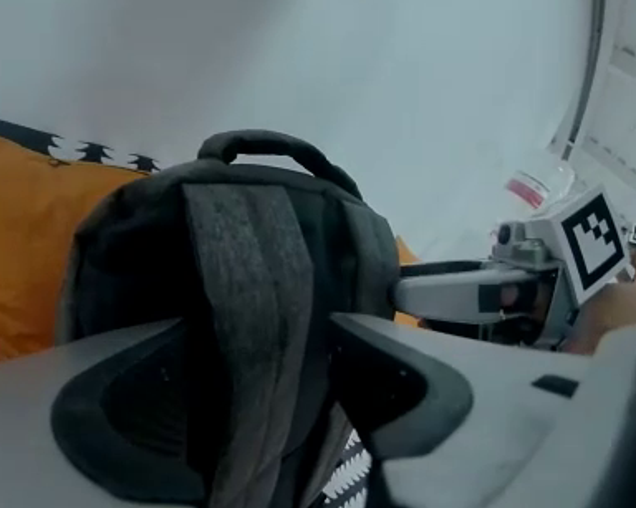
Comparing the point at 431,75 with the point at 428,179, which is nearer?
the point at 431,75

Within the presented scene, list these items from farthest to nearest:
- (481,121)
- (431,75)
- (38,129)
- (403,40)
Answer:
1. (481,121)
2. (431,75)
3. (403,40)
4. (38,129)

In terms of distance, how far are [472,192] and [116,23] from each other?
143.8cm

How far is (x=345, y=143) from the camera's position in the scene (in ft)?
1.50

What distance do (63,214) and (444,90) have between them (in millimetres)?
743

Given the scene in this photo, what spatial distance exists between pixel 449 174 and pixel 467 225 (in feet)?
1.55

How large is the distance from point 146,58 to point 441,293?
36.6 cm

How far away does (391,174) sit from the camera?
0.63 m

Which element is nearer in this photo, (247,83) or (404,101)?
(247,83)

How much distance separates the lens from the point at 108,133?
0.710 feet

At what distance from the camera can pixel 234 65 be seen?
0.25 meters

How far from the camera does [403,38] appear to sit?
1.140 feet

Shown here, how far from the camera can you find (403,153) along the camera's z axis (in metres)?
0.59

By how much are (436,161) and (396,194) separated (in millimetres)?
176

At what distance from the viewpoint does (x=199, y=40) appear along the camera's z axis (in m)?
0.20

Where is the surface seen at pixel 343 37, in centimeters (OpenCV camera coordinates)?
(5.4, -32.1, 29.3)

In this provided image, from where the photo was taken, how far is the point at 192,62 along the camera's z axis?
0.707 feet

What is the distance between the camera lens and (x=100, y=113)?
194 millimetres

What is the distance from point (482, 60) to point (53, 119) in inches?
36.78

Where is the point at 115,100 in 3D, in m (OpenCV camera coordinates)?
(-0.235, -0.173, 0.194)

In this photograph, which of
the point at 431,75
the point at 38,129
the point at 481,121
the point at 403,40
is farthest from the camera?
the point at 481,121

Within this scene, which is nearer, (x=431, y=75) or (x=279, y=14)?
(x=279, y=14)

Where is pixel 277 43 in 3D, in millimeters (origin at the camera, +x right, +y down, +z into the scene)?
(-43, -275, 253)
